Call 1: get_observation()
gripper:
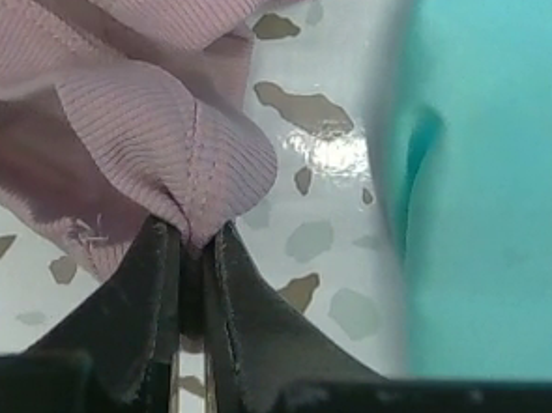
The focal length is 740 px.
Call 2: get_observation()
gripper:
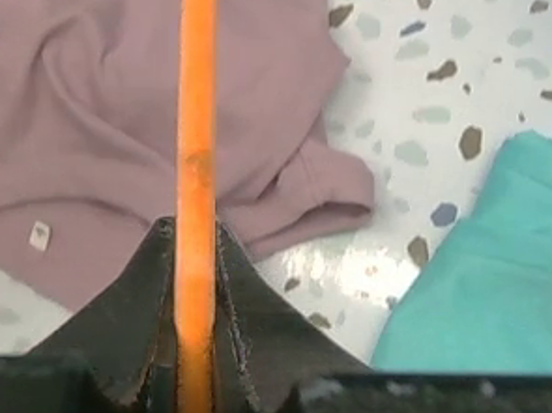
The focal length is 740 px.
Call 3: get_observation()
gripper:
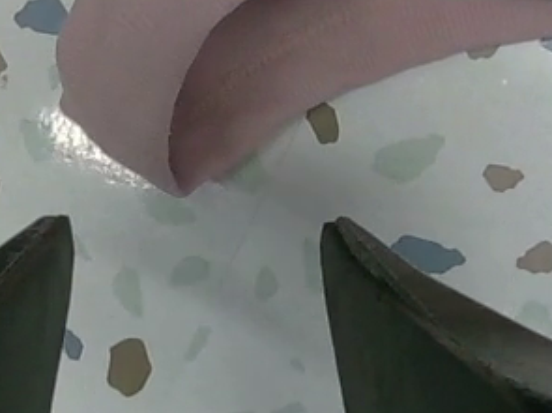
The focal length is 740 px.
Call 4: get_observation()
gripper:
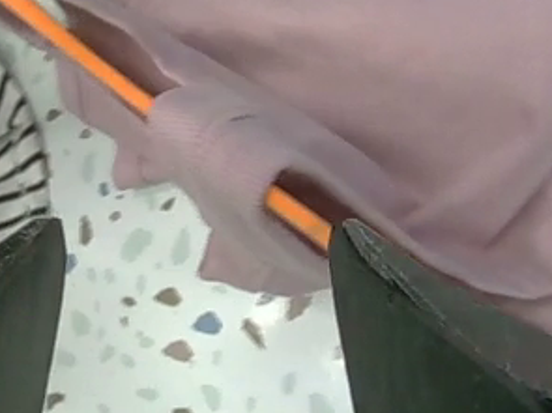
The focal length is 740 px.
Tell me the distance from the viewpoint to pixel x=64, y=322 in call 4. Roughly 475 millimetres.
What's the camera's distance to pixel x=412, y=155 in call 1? That's 204 millimetres.
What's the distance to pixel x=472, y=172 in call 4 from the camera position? 297 millimetres.
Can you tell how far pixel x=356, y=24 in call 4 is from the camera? That's 335 millimetres.
